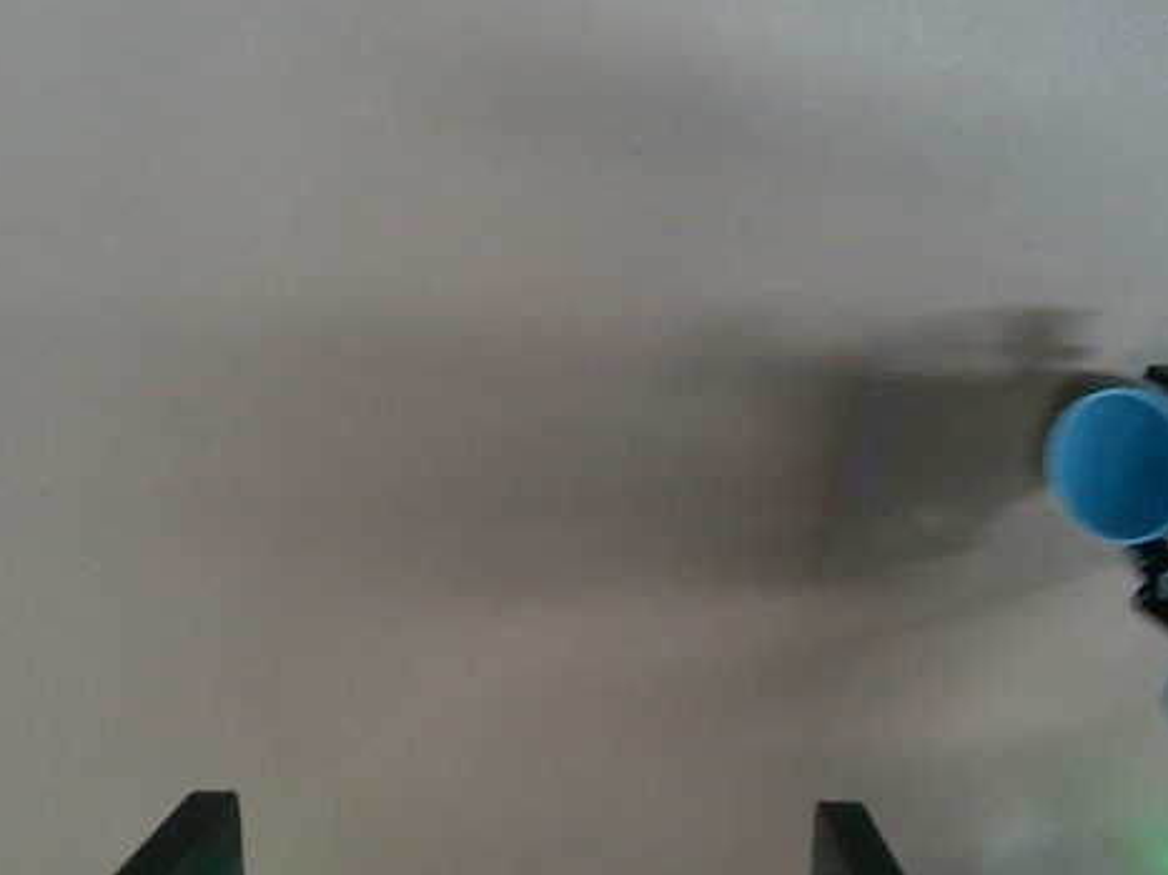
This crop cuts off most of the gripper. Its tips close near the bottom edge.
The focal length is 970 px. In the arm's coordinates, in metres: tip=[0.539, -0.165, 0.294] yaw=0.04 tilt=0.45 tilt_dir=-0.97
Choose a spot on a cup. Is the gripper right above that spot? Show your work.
Cup: at (1129, 465)
Spot straight below the gripper: (391, 332)
Offset right in the picture ≈ 0.361 m
Offset up in the picture ≈ -0.087 m
Picture right, in the arm's axes = (cos(yaw), sin(yaw)) = (cos(0.04), sin(0.04)) = (0.999, 0.040)
Picture up, in the arm's axes = (-sin(yaw), cos(yaw)) = (-0.040, 0.999)
Move = offset right × picture right + offset up × picture up = 0.361 × (0.999, 0.040) + (-0.087) × (-0.040, 0.999) = (0.364, -0.072) m
Target = tip + move = (0.539, -0.165) + (0.364, -0.072) = (0.903, -0.237) m
Length of the move = √(0.364² + (-0.072)²) = 0.371 m
Lined up (within 0.02 m)? 0.371 ≥ 0.02, so no
